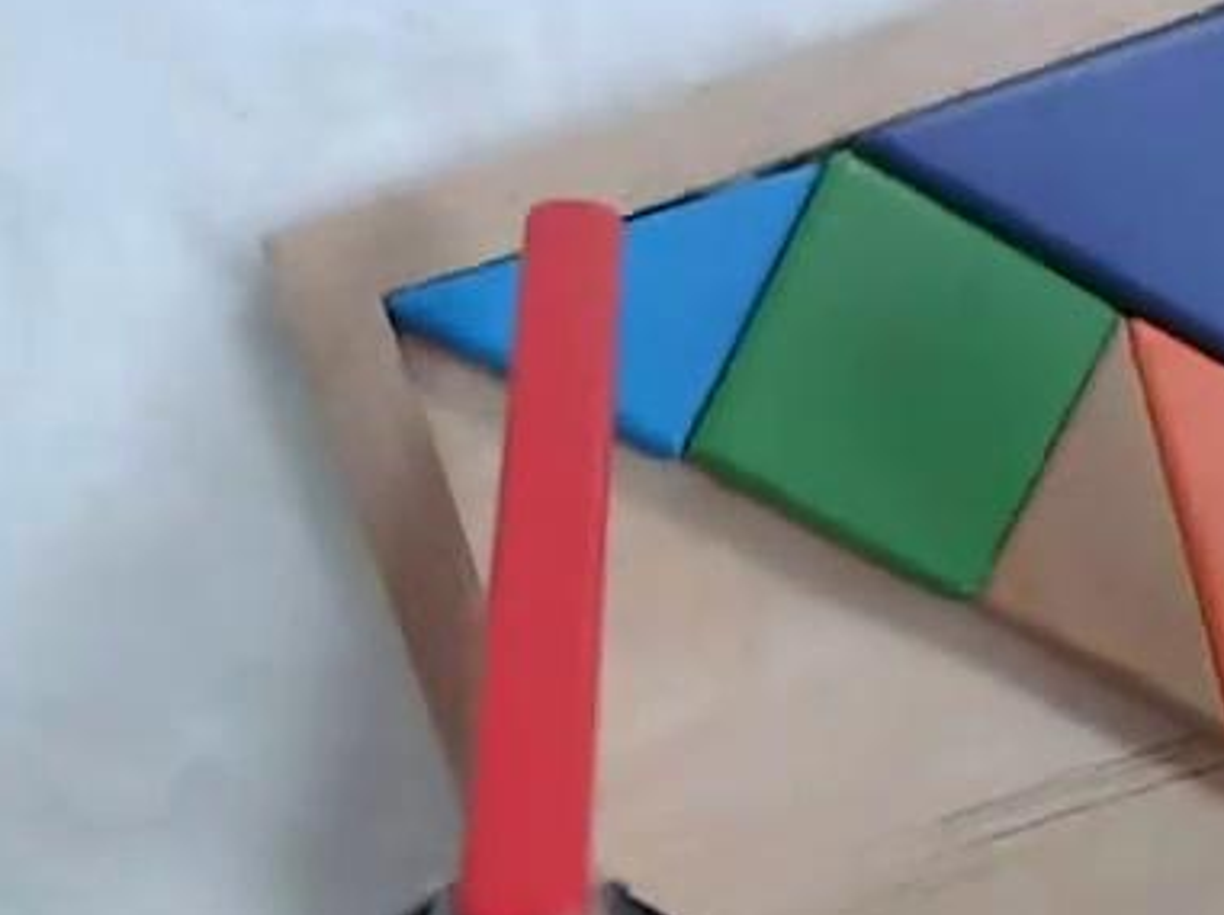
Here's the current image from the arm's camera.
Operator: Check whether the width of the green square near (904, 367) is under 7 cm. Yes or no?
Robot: yes
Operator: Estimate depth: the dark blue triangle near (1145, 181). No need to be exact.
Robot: around 14 cm
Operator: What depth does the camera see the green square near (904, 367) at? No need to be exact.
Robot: around 14 cm
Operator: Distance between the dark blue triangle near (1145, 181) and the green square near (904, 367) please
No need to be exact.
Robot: around 3 cm
